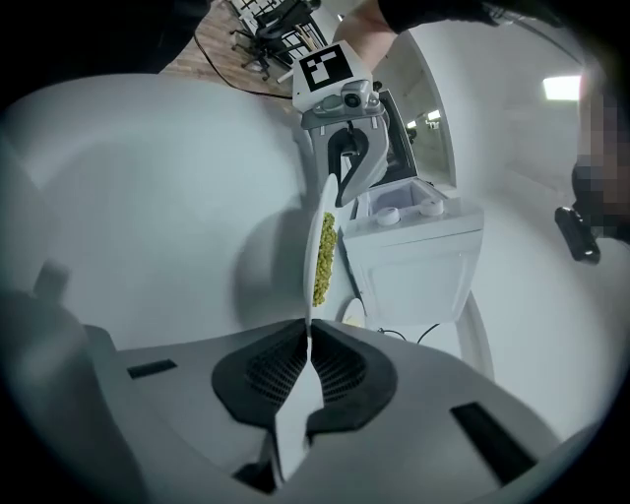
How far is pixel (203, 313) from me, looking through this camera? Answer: 7.3cm
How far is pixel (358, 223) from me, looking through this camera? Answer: 28.2cm
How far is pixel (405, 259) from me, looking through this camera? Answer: 23.1cm
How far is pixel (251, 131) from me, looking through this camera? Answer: 12.5cm
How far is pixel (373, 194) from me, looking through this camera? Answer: 55.3cm
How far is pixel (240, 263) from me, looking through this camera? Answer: 10.3cm
